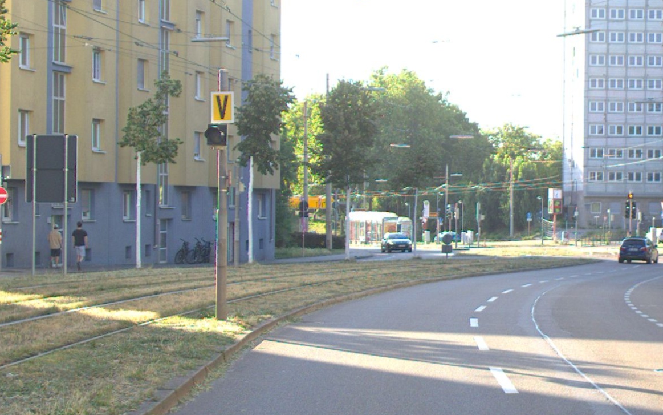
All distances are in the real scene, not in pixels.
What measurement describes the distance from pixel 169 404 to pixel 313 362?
5.44 meters

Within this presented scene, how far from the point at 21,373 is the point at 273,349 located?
520 cm

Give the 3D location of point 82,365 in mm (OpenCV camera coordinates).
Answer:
(-2274, 1427, 17935)

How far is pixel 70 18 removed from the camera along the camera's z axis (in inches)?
2992

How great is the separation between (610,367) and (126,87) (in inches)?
2422

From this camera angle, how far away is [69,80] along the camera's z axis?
75562 mm

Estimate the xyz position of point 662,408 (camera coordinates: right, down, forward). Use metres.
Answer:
(2.62, 1.58, 15.37)

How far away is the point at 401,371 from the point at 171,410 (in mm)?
5092

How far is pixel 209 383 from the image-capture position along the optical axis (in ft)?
55.3

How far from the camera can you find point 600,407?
1547 centimetres

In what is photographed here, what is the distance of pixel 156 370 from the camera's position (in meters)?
16.5

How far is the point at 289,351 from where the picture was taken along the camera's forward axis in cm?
2148

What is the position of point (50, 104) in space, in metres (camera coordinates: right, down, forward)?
(-10.33, -3.74, 72.39)

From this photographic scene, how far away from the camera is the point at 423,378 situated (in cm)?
1817

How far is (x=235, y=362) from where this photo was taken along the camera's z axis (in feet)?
62.9

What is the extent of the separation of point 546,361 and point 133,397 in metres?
6.89

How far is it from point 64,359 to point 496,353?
5.30 metres

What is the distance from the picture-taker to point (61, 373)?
54.9 ft
